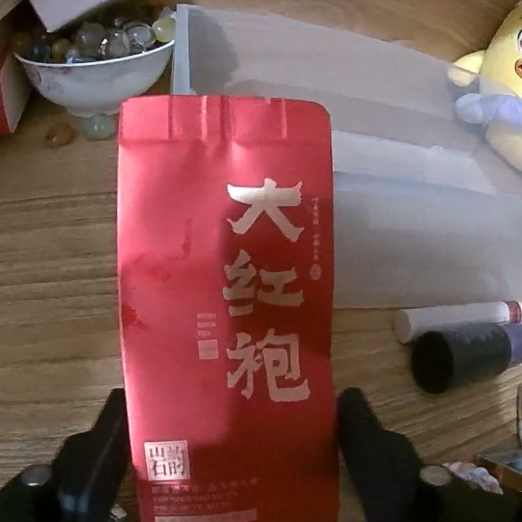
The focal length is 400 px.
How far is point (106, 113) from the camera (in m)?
0.222
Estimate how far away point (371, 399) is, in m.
0.151
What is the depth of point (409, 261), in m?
0.145
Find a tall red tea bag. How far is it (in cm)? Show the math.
Pixel: (224, 184)
Edges: (121, 338), (330, 334)
Size in the image = √((330 - 121)² + (338 - 334)²) = 209 px
Actual size ≈ 5.3 cm
Distance from the camera = focal length × actual size / size in the image = 400 × 5.3 / 209 = 10.1 cm
